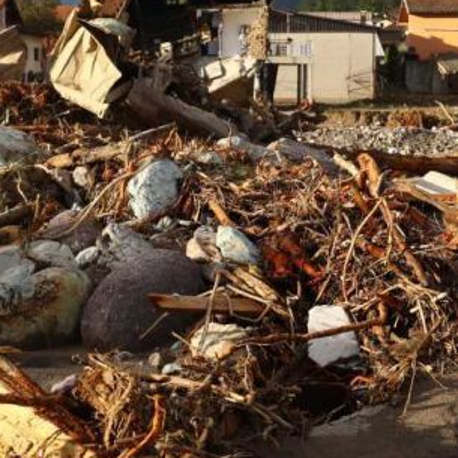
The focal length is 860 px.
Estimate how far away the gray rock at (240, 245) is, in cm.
492.2
